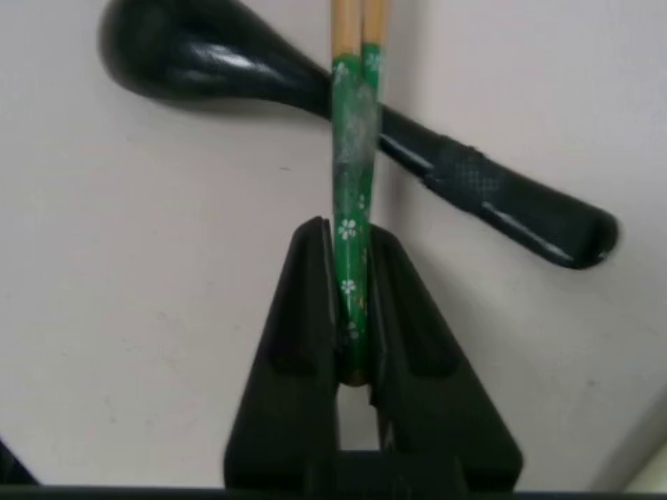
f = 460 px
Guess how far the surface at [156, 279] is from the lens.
approximately 14.6 centimeters
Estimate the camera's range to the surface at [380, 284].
approximately 10.2 centimeters
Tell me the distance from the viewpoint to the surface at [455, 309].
approximately 14.4 centimeters
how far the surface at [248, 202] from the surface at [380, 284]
approximately 6.5 centimeters
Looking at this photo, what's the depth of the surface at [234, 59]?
approximately 12.9 centimeters
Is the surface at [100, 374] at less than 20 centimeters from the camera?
yes
